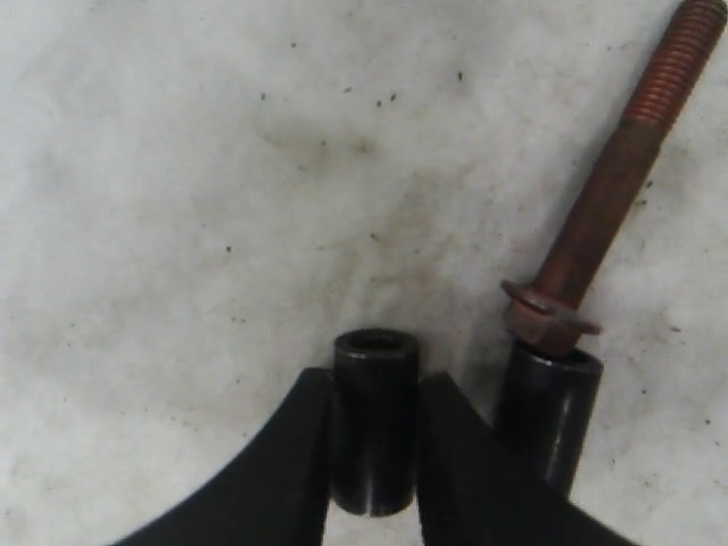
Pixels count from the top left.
What's the depth to the loose bolt @ (x=603, y=193)? Answer in a sentence.
Its depth is about 4.2 inches.

Please verify whether the lens is less than 7 inches from the black sleeve @ (x=374, y=445). Return a boolean.
True

Need depth of the surface at (x=172, y=390) from the camera. Answer in a sentence.
It's roughly 4.9 inches from the lens.

